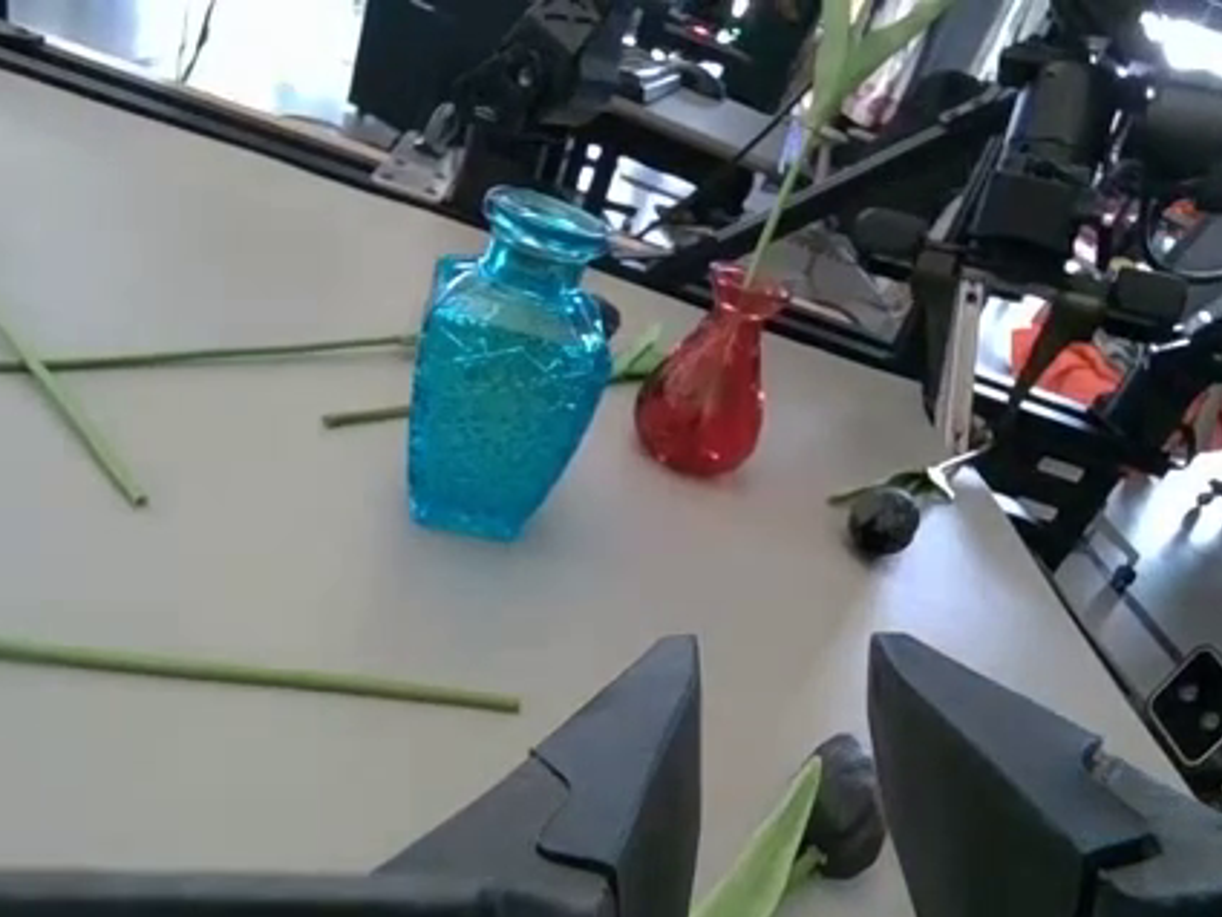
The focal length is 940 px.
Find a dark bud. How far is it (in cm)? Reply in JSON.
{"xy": [848, 817], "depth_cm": 28.5}
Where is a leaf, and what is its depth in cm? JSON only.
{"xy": [733, 912], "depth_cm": 24.6}
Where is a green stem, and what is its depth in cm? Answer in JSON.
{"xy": [73, 416], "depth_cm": 34.0}
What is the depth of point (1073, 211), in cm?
50.1
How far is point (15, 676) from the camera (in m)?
0.245
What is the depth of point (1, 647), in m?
0.251
